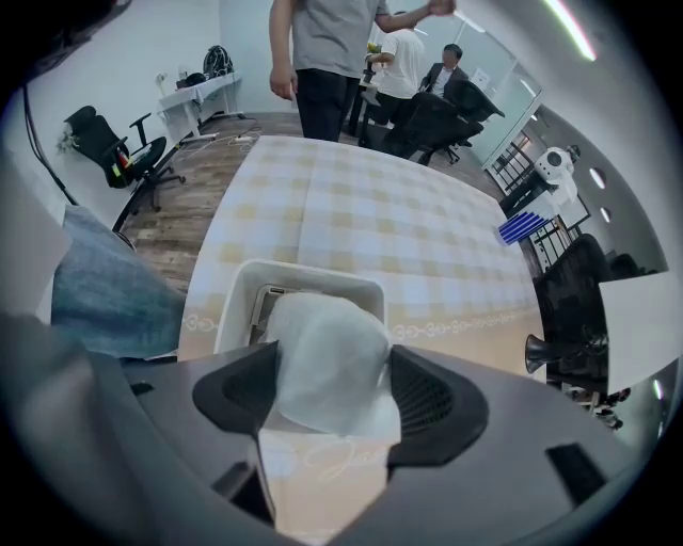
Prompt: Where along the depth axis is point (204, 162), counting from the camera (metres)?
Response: 1.248

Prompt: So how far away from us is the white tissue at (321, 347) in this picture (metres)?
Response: 0.080

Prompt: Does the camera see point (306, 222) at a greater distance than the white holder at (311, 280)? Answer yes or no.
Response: Yes.

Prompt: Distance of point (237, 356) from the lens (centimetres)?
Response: 6.0

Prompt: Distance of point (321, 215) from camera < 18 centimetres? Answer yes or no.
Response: No.

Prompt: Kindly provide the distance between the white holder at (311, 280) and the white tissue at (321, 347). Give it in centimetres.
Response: 7.4

